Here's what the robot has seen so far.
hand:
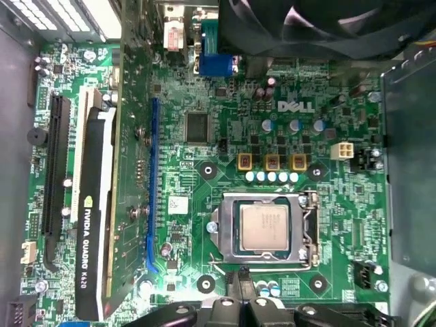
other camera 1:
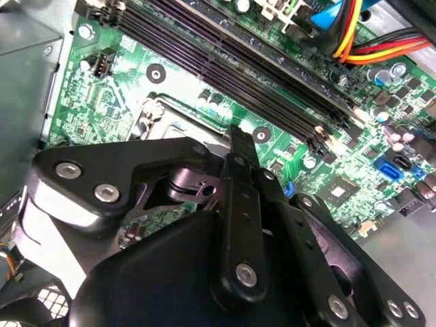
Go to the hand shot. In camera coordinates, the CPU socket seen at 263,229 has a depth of 177 millimetres.
